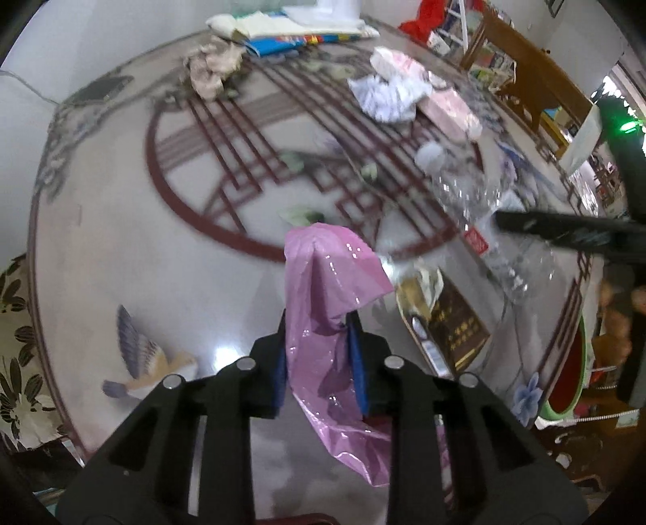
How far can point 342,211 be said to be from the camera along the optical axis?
20.2cm

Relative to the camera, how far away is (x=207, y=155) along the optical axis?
0.21 m

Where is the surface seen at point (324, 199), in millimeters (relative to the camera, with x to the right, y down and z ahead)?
(3, -45, 204)

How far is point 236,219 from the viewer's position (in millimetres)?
187

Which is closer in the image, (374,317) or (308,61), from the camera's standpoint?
(374,317)

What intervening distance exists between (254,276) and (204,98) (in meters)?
0.23

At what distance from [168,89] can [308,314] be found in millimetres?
367

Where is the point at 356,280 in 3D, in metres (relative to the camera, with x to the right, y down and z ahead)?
(0.016, 0.012, 0.112)

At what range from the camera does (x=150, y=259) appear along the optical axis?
16.5 cm

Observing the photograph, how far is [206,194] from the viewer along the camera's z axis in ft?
0.63

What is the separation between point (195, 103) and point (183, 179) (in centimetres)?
12.8

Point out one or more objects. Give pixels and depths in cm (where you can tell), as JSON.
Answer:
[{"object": "green-rimmed red bin", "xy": [569, 376]}, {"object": "pink plastic bag", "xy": [327, 307], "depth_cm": 11.0}, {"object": "dark gold-printed packet", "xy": [448, 319], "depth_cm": 15.9}, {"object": "round patterned tabletop", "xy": [121, 250], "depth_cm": 16.3}]

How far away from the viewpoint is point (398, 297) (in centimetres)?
17.3

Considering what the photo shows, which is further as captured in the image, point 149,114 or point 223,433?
point 149,114

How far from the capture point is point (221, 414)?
2.06 inches

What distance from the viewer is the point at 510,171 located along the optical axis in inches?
10.72

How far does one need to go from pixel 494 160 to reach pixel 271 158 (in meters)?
0.30
